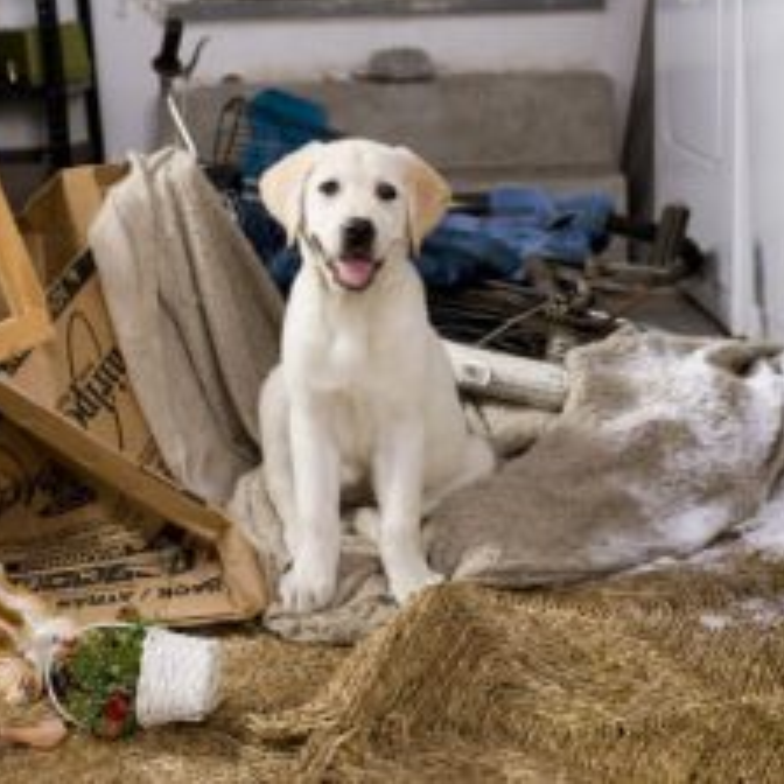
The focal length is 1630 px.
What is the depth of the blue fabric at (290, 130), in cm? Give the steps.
Opposite edges: (238, 162), (329, 115)
Physical size ≈ 23.9 cm
Size in pixels = √((329 − 238)² + (162 − 115)²) = 102 px
Distance from the camera = focal length × physical size / size in pixels = 1630 × 23.9 / 102 = 381.9 cm
